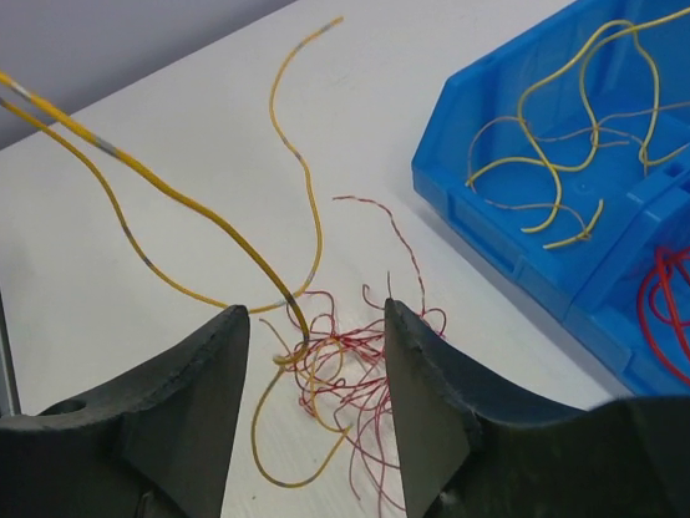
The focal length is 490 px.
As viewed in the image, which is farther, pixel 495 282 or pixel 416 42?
pixel 416 42

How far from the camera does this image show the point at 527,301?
0.355 m

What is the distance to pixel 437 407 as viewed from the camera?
7.7 centimetres

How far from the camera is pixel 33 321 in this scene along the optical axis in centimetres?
41.9

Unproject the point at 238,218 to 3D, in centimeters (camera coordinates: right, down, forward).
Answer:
(-9.6, -3.7, 44.2)

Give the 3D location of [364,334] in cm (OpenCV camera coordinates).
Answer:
(1.4, 5.5, 36.2)

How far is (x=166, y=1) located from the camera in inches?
22.44

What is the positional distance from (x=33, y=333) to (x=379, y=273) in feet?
0.983

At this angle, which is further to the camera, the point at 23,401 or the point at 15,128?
the point at 15,128

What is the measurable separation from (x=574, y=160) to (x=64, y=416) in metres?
0.425

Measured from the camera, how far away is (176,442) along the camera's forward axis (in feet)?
0.265

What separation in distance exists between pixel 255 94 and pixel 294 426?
0.362 meters

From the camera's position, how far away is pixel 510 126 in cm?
39.1

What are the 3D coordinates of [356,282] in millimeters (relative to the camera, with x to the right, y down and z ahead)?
(9, 18, 386)

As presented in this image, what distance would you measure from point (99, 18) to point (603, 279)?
1.899 feet

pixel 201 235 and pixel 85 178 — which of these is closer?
pixel 201 235

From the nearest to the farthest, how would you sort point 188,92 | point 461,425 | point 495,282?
point 461,425 → point 495,282 → point 188,92

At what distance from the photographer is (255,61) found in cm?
56.8

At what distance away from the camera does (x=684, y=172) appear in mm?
260

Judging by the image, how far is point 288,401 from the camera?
344mm

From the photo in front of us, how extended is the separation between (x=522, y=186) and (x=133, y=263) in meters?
0.341

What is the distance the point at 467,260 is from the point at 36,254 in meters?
0.398

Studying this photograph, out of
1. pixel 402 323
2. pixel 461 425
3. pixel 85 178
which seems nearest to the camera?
pixel 461 425
